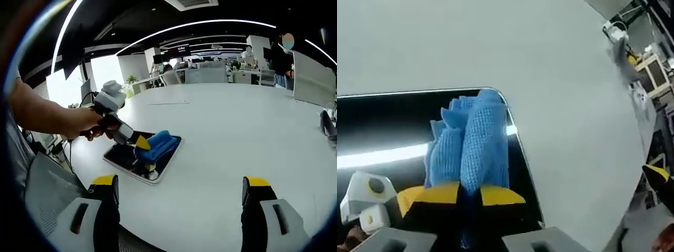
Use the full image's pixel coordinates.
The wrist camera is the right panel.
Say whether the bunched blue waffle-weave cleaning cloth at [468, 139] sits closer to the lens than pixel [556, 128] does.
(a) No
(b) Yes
b
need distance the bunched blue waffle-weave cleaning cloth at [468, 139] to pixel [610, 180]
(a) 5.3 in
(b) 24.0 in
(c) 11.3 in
c
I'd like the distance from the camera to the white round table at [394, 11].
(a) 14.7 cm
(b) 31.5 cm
a
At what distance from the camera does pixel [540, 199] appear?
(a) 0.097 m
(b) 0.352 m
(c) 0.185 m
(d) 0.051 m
c
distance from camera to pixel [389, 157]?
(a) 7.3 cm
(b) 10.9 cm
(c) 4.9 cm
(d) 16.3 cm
b
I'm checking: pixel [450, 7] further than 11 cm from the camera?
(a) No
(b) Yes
b
